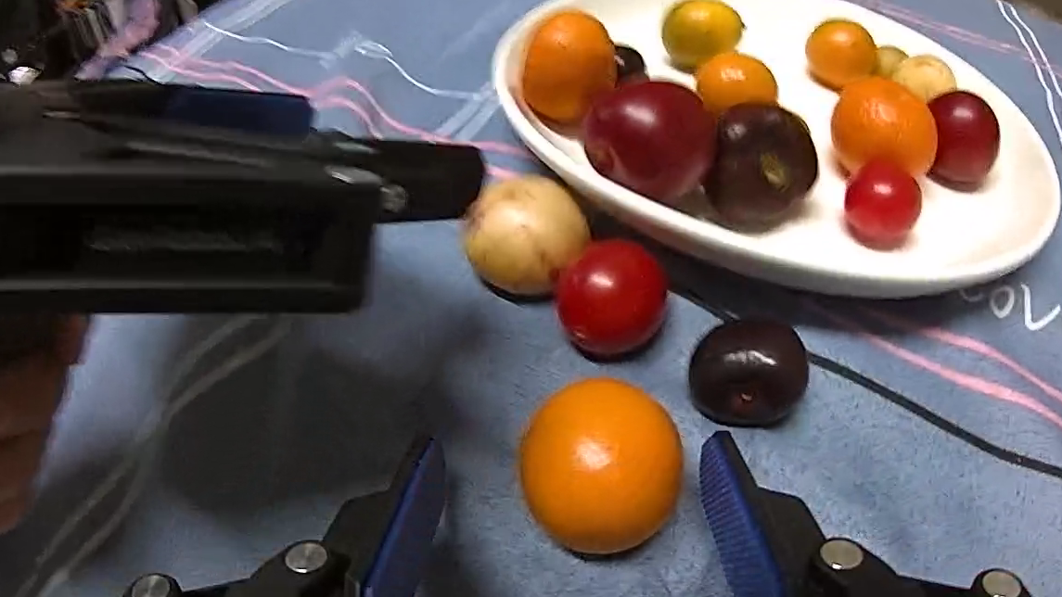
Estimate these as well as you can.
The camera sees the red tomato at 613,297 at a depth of 6 inches.
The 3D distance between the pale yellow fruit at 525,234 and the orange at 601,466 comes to 3 inches.
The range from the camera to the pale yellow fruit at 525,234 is 7 inches.
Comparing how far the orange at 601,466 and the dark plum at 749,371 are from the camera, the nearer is the orange.
